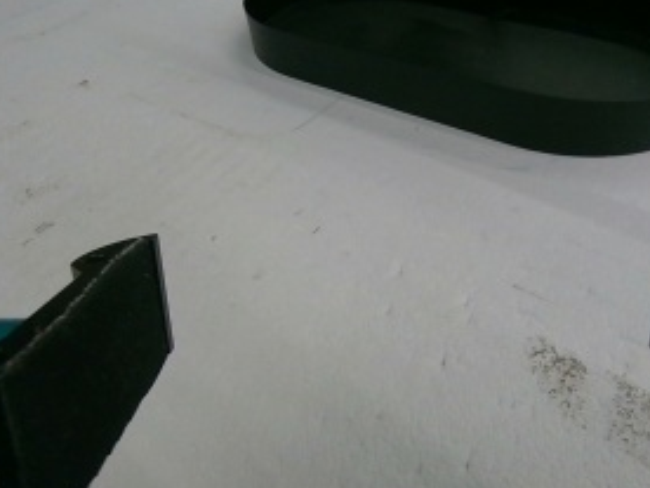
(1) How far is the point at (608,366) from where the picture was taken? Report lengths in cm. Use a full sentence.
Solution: The point at (608,366) lies at roughly 15.9 cm from the camera.
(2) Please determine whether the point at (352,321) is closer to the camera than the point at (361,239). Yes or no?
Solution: Yes.
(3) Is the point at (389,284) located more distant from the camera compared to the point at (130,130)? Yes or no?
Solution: No.
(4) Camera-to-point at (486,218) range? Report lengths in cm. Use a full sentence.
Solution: In camera coordinates, the point at (486,218) has a depth of 21.3 cm.
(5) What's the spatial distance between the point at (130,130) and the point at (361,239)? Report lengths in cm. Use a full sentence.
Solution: distance from the point at (130,130) to the point at (361,239) is roughly 16.1 cm
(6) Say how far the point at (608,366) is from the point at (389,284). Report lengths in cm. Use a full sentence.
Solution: Between the point at (608,366) and the point at (389,284), the distance is 7.9 cm.
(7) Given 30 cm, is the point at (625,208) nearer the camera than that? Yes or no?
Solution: Yes.
